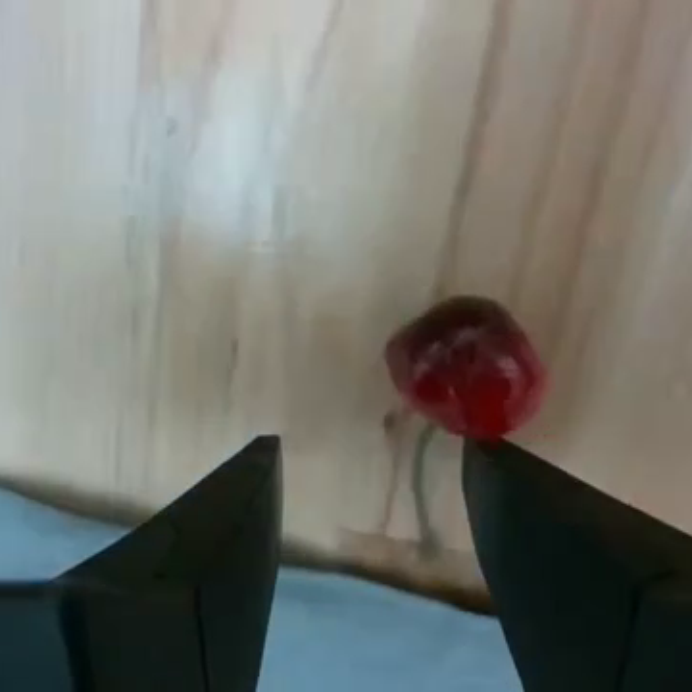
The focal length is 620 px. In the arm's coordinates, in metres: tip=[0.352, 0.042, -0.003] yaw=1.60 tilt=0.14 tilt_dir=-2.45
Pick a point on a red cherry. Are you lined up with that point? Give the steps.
Red cherry: at (466, 368)
Spot straight below the gripper: (369, 445)
Offset right in the picture ≈ 0.015 m
Offset up in the picture ≈ 0.019 m
Picture right, in the arm's axes = (cos(yaw), sin(yaw)) = (cos(1.60), sin(1.60)) = (-0.029, 1.000)
Picture up, in the arm's axes = (-sin(yaw), cos(yaw)) = (-1.000, -0.029)
Move = offset right × picture right + offset up × picture up = 0.015 × (-0.029, 1.000) + 0.019 × (-1.000, -0.029) = (-0.019, 0.014) m
Target = tip + move = (0.352, 0.042) + (-0.019, 0.014) = (0.333, 0.056) m
Distance to move = √((-0.019)² + 0.014²) = 0.024 m
Lined up (within 0.02 m)? 0.024 ≥ 0.02, so no
